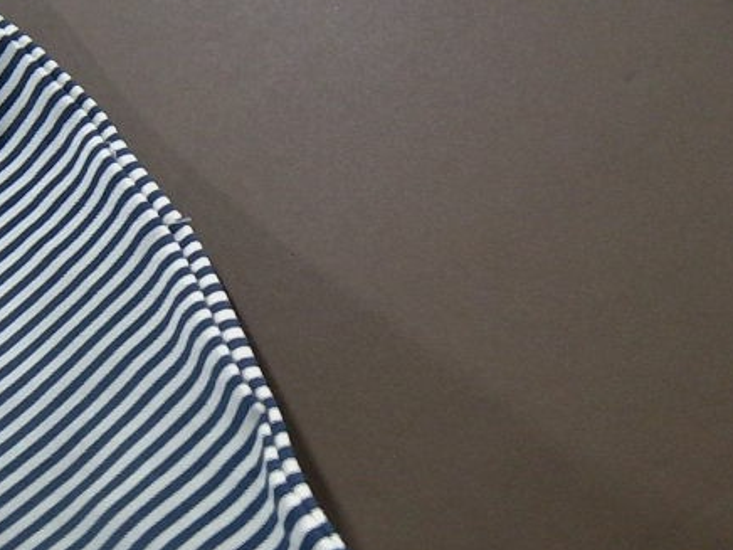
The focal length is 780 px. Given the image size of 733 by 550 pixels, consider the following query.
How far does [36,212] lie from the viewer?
22.6cm

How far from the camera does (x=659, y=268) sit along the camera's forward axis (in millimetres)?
202

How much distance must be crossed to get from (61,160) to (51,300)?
4.2cm

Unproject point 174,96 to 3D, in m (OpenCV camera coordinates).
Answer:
(-0.058, -0.054, 0.232)

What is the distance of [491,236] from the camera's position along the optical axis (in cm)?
21.0

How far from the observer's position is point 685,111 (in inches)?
8.18

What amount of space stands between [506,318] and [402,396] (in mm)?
34

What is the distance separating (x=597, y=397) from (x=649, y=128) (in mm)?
71

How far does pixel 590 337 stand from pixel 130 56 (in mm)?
159

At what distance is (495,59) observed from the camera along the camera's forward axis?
0.218 meters

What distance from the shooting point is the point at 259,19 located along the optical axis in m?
0.232

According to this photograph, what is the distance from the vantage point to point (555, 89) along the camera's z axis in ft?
0.703

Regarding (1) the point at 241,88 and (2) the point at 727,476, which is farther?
(1) the point at 241,88

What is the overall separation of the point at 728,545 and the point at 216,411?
12.7 centimetres

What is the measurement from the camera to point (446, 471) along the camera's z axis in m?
0.201

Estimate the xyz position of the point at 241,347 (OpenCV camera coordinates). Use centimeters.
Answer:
(-3.3, 1.9, 20.1)

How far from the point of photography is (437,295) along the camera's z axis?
209mm

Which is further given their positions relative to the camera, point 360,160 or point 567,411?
point 360,160

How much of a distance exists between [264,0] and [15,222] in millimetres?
101

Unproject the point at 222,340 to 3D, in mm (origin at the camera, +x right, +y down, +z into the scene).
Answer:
(-38, 17, 202)

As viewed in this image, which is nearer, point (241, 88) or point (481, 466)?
point (481, 466)
